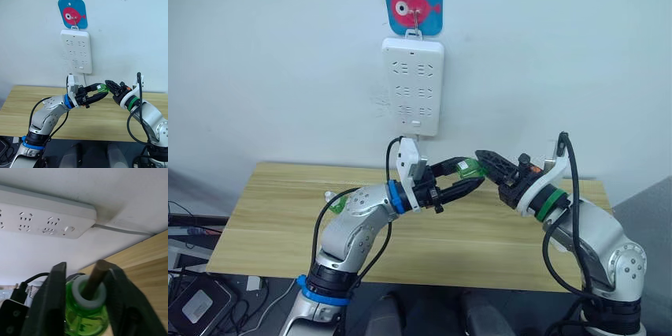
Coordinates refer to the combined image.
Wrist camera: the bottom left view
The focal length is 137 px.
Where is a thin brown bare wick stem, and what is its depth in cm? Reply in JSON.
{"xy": [93, 279], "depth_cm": 7.4}
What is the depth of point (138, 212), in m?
0.236
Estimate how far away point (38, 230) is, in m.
0.226
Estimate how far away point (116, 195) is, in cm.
19.7
